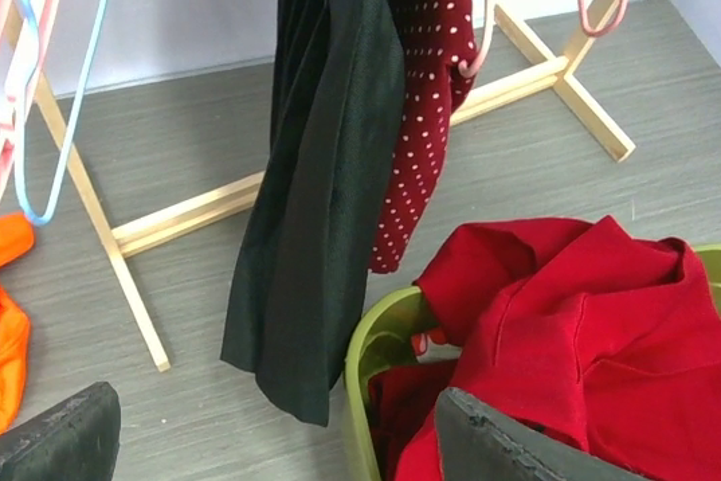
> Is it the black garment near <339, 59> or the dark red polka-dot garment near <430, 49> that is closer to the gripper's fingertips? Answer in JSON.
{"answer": "black garment"}
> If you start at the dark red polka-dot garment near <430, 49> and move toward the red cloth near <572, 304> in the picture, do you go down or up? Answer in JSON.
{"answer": "down"}
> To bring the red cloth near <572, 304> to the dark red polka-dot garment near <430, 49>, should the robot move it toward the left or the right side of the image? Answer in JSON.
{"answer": "left"}
